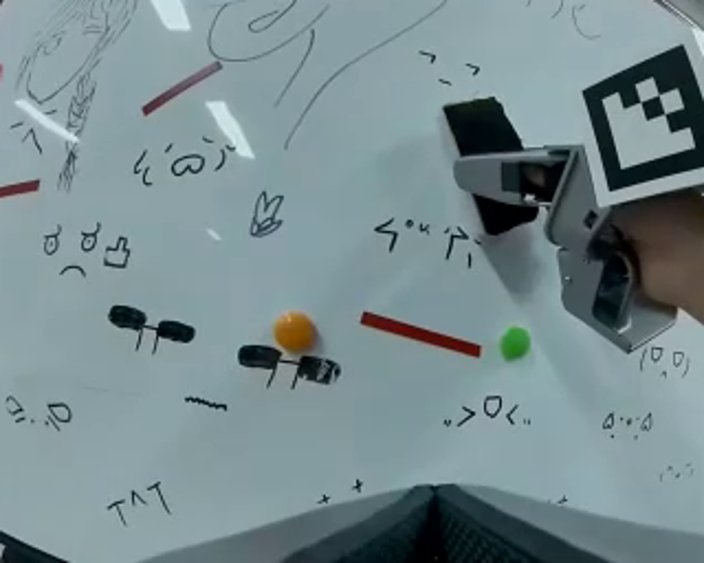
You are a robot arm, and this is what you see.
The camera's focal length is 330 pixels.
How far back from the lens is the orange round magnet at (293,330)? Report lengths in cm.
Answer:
Roughly 25.5 cm.
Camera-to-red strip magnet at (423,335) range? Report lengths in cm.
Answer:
The depth is 26.5 cm.
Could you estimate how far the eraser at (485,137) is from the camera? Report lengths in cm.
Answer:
Close to 23.4 cm.
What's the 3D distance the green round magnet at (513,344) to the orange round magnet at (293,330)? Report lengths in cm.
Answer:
roughly 18.2 cm
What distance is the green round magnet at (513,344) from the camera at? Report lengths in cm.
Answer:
Somewhere near 25.5 cm.
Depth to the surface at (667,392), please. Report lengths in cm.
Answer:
26.1 cm, roughly.
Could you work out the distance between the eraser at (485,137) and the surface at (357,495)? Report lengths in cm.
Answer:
They're about 31.3 cm apart.
